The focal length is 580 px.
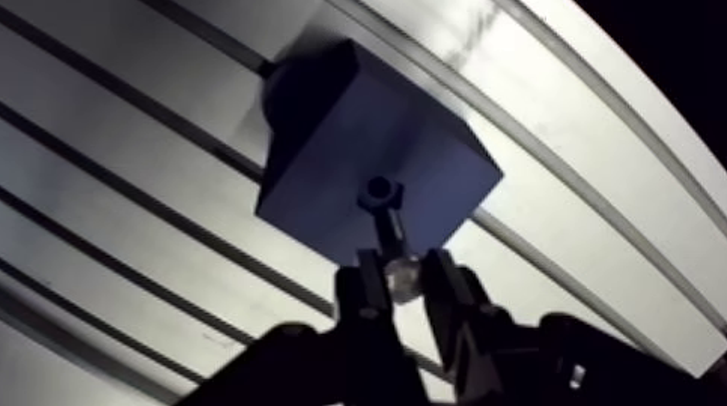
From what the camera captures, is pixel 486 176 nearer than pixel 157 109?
Yes

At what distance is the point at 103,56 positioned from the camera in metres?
0.268

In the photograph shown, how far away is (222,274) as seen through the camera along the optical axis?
32.8cm

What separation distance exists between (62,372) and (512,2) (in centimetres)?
36.0

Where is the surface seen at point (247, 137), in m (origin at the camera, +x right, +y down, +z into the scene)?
(-0.059, -0.034, 0.293)

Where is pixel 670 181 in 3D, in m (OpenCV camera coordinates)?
(0.190, -0.014, 0.320)

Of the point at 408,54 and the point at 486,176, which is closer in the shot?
the point at 486,176

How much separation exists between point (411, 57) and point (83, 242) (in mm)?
219

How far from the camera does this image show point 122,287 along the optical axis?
329mm

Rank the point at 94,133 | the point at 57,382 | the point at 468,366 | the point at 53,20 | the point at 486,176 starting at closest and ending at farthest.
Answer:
1. the point at 468,366
2. the point at 486,176
3. the point at 53,20
4. the point at 94,133
5. the point at 57,382

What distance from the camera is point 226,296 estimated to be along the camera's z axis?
336 mm

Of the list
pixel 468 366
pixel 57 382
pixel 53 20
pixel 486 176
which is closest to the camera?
pixel 468 366

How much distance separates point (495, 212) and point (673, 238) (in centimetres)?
13.0

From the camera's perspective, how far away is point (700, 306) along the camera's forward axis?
0.374 metres

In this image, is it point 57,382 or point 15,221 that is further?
point 57,382

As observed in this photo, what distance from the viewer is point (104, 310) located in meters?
0.336

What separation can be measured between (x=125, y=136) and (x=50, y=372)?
0.599 ft

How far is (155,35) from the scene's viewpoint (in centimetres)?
26.7

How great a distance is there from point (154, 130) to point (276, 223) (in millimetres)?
100

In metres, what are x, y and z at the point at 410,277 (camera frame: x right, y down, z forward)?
(0.014, 0.023, 0.177)

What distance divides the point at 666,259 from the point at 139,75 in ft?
1.129

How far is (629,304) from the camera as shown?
0.357 metres

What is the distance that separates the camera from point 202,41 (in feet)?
0.886
